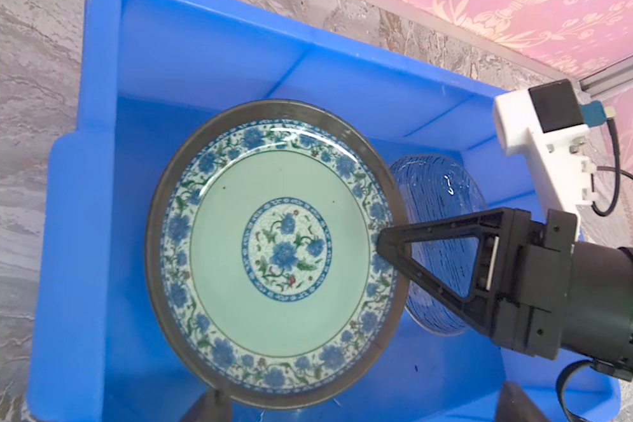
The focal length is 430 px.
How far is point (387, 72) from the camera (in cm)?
28.2
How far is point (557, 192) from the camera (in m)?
0.246
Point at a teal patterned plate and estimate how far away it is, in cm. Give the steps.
Location: (277, 292)
Opposite edges: (146, 254), (376, 254)
Size in the image = 376 - 146 = 230 px
Real size ≈ 13.0 cm
Distance = focal length × real size / size in the image = 430 × 13.0 / 230 = 24.3 cm
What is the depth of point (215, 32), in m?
0.222
